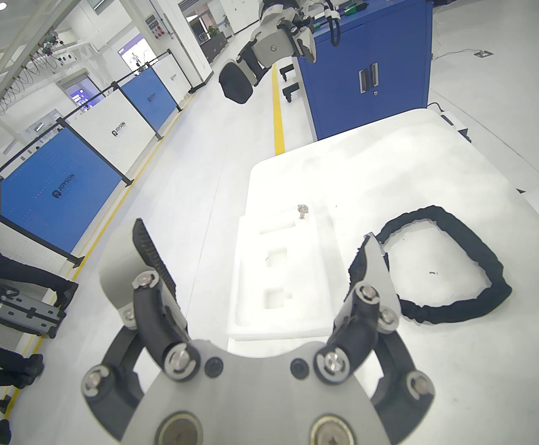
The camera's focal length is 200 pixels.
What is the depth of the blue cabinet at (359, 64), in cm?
95.5
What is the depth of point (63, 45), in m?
4.088
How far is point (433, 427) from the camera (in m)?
0.219
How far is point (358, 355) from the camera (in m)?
0.064
